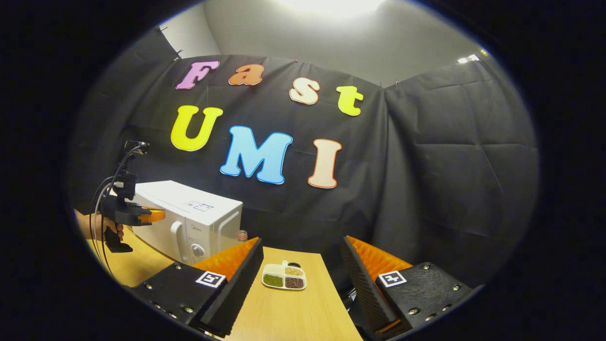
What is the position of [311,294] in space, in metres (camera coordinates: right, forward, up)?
(0.029, 0.394, -0.495)

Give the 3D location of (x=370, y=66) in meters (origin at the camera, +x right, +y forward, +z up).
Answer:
(0.556, 0.947, 0.973)

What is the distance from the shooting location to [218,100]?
786 millimetres

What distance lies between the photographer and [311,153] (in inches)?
33.79

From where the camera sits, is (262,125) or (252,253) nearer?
(252,253)

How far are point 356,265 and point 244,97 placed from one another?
1.011 metres

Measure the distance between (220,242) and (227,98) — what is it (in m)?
0.880

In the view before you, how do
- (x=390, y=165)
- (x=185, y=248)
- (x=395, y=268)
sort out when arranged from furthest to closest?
(x=390, y=165), (x=185, y=248), (x=395, y=268)

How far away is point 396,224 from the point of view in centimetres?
61.6

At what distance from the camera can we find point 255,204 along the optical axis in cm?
80.9

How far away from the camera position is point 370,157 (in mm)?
862

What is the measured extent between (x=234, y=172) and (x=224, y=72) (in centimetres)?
80.2

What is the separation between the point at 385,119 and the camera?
852 millimetres

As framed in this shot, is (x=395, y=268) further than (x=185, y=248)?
No

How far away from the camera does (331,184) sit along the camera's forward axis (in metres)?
0.860

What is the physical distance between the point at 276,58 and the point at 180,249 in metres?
1.323

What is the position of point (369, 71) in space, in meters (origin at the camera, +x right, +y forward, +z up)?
(0.528, 0.939, 0.898)

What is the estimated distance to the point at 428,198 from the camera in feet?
1.628

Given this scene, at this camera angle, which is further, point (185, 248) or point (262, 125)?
point (262, 125)

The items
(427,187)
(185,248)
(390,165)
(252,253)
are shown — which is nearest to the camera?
(252,253)

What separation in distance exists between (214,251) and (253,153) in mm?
591

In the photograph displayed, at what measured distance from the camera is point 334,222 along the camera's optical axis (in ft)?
2.768

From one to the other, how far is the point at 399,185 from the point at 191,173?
44.10 inches
